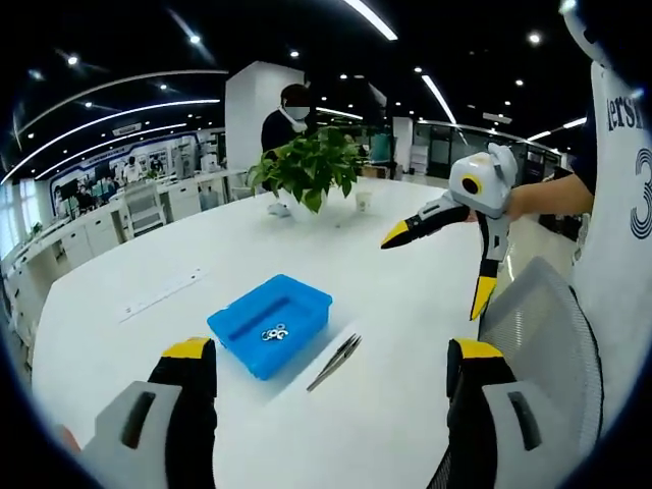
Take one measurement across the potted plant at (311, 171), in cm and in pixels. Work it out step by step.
Physical span: about 33.3 cm
Endpoints: (273, 192), (358, 148)
Span in pixels = sqrt((358 - 273)^2 + (192 - 148)^2) = 96 px
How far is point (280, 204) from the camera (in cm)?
83.2
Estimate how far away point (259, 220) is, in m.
0.814
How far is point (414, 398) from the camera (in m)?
0.209
